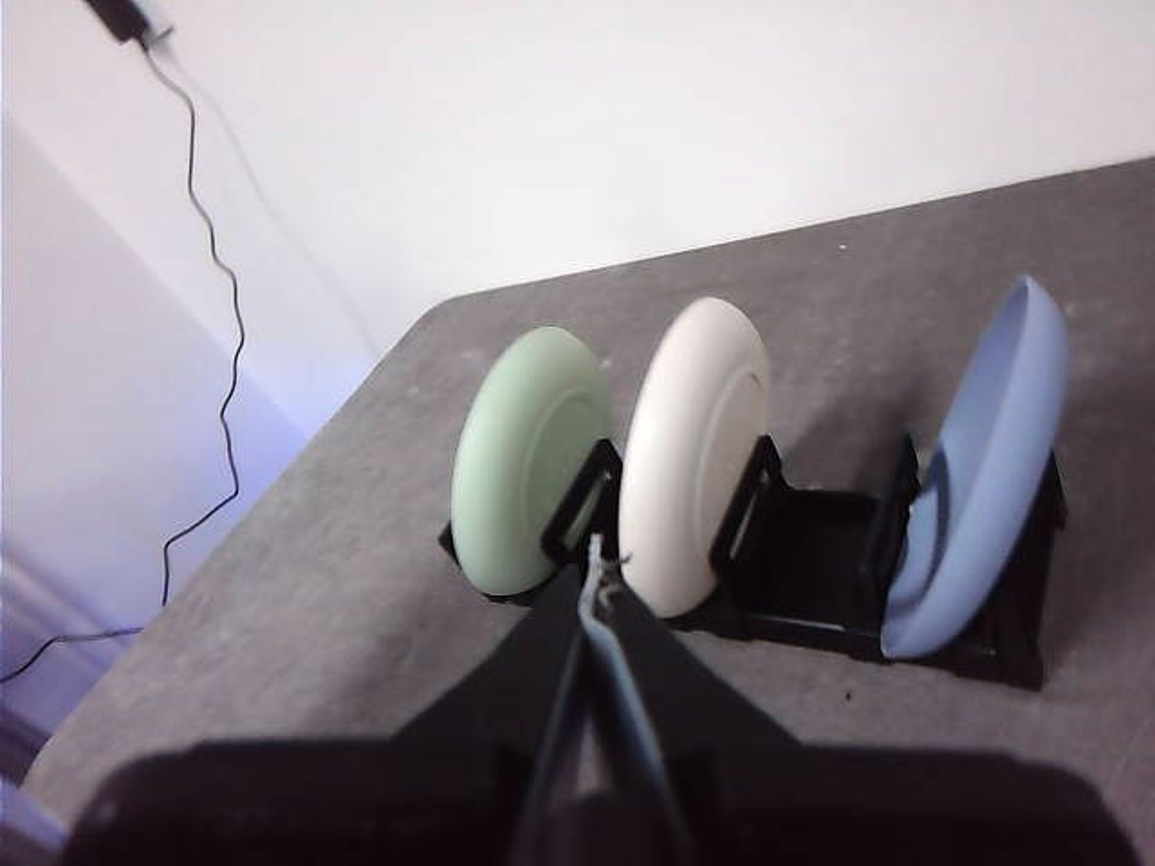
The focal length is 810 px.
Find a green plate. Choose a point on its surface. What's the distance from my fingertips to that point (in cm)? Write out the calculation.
Where the fingertips would meet: at (591, 587), depth ≈ 13.4 cm
Green plate: at (538, 414), depth ≈ 53.5 cm
Ahead = object depth - fingertip depth = 53.5 - 13.4 = 40.1 cm
Right of the fingertips ≈ -3.5 cm
Down from the fingertips ≈ -3.7 cm
Total distance = √(ahead² + right² + down²) = √(40.1² + (-3.5)² + (-3.7)²) = 40.4 cm
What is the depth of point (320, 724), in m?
0.656
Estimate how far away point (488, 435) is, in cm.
50.3
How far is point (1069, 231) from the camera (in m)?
0.653
